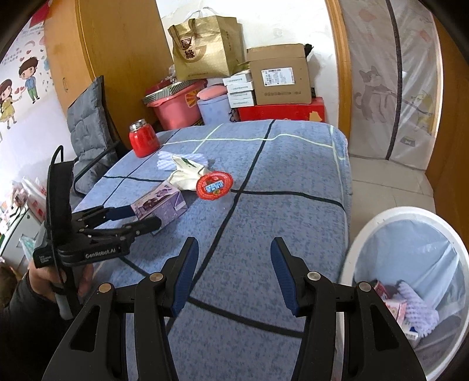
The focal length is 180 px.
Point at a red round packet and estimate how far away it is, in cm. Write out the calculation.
Pixel: (215, 184)
Edge pixels: (196, 192), (232, 178)
Size in the image = sqrt((232 - 196)**2 + (192 - 178)**2) = 39 px
Real size ~ 4.8 cm
Depth = focal length * real size / size in the image = 180 * 4.8 / 39 = 22.2 cm
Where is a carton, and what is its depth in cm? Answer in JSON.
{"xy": [279, 68], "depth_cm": 57.3}
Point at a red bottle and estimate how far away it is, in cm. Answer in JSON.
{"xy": [144, 140], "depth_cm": 45.6}
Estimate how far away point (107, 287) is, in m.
0.06
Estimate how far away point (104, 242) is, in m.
0.14
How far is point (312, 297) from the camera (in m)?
0.07
